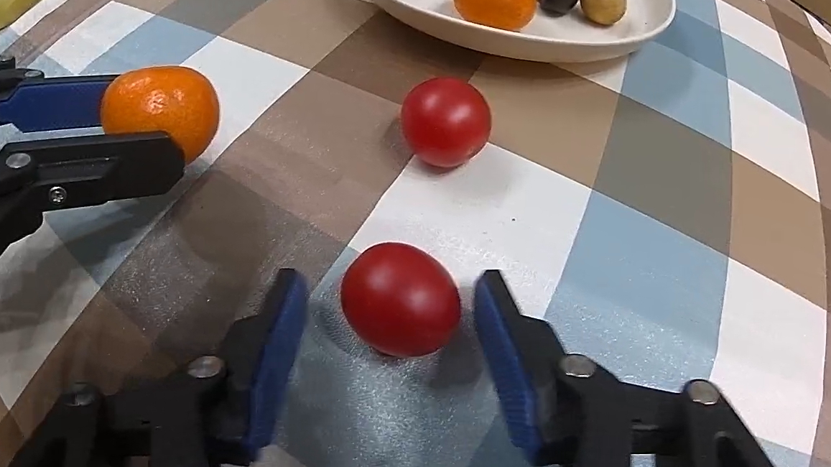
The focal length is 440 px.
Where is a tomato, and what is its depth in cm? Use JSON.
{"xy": [401, 300], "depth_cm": 10.3}
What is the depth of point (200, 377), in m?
0.07
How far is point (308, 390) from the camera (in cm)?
11.3
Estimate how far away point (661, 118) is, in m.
0.18
